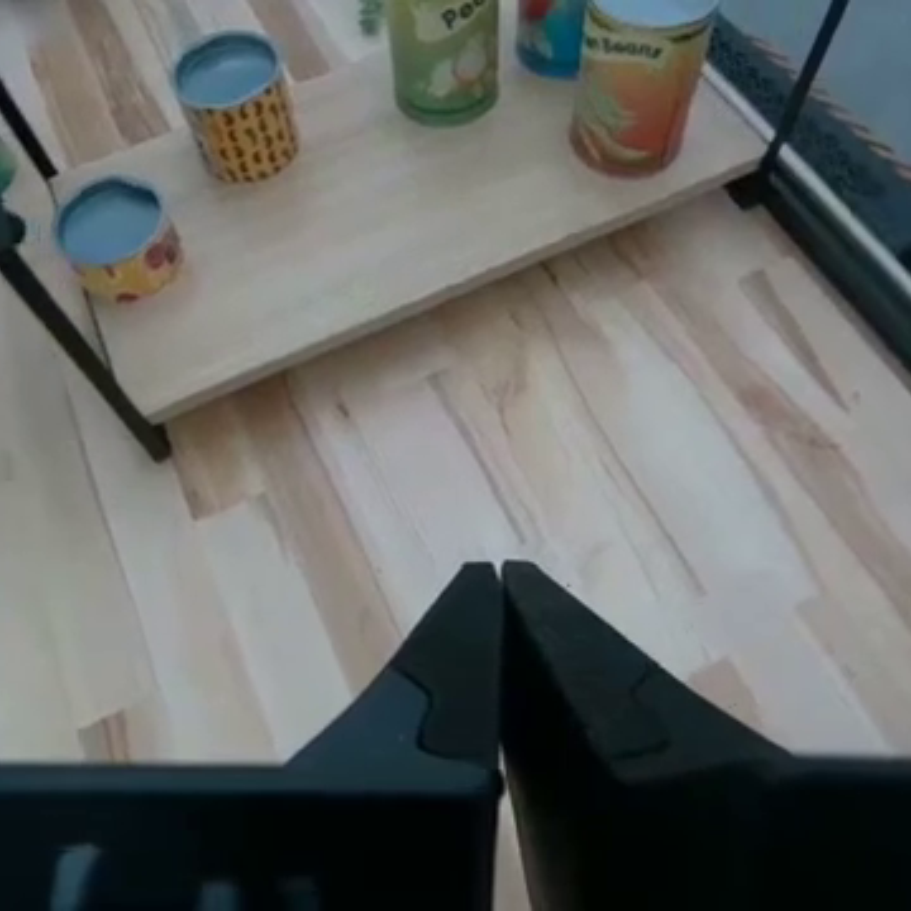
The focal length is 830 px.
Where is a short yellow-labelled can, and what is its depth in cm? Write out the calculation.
Location: (115, 229)
Edges: (91, 186), (146, 295)
Apparent size = sqrt((146 - 91)^2 + (295 - 186)^2) = 122 px
Real size: about 7.2 cm
Depth = focal length * real size / apparent size = 830 * 7.2 / 122 = 49.0 cm
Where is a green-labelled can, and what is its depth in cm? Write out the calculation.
Location: (451, 51)
Edges: (393, 61), (497, 61)
Apparent size = 497 - 393 = 104 px
Real size: about 6.1 cm
Depth = focal length * real size / apparent size = 830 * 6.1 / 104 = 48.7 cm
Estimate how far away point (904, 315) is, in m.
0.475
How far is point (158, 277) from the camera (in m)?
0.463
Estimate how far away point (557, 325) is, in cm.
49.7
